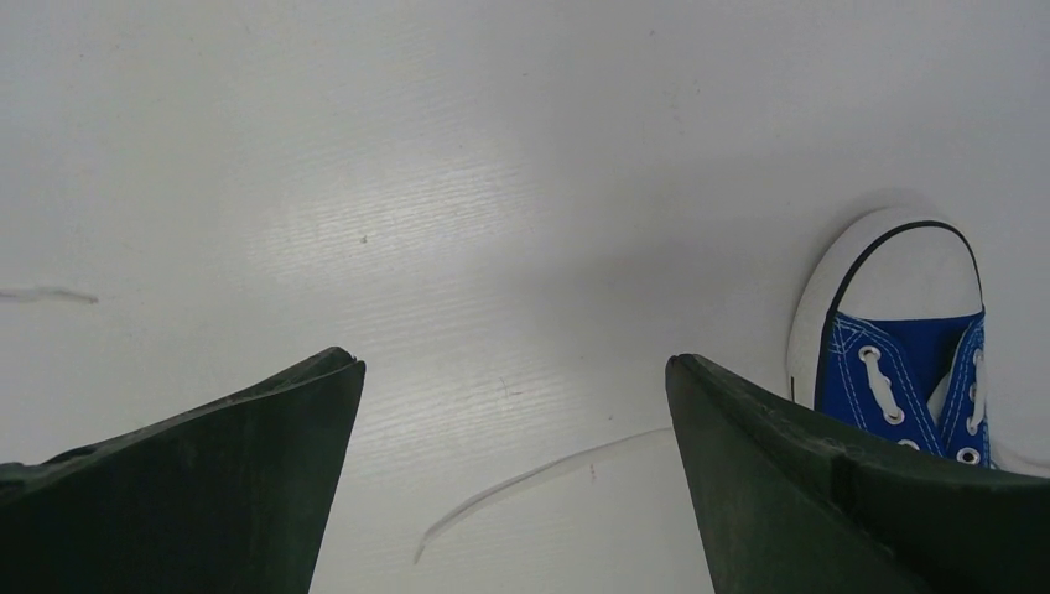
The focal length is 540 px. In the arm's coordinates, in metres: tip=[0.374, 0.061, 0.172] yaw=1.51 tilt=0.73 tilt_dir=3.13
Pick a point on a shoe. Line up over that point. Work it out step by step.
Shoe: at (887, 331)
Spot straight below the gripper: (528, 285)
Gap right in the image ≈ 0.183 m
Gap up in the image ≈ -0.017 m
Image right, in the arm's axes = (cos(yaw), sin(yaw)) = (cos(1.51), sin(1.51)) = (0.061, 0.998)
Image up, in the arm's axes = (-sin(yaw), cos(yaw)) = (-0.998, 0.061)
Move = gap right × image right + gap up × image up = 0.183 × (0.061, 0.998) + (-0.017) × (-0.998, 0.061) = (0.028, 0.182) m
New position = tip + move = (0.374, 0.061) + (0.028, 0.182) = (0.402, 0.243) m
Length of the move = √(0.028² + 0.182²) = 0.184 m
Lined up before moving (within 0.02 m)? 0.184 ≥ 0.02, so no
